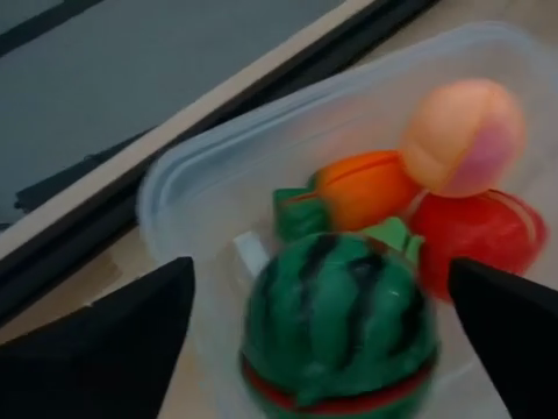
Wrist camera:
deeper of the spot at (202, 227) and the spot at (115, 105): the spot at (115, 105)
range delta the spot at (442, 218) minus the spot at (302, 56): -5.3 cm
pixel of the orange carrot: (364, 190)
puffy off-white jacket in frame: no
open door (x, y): not found
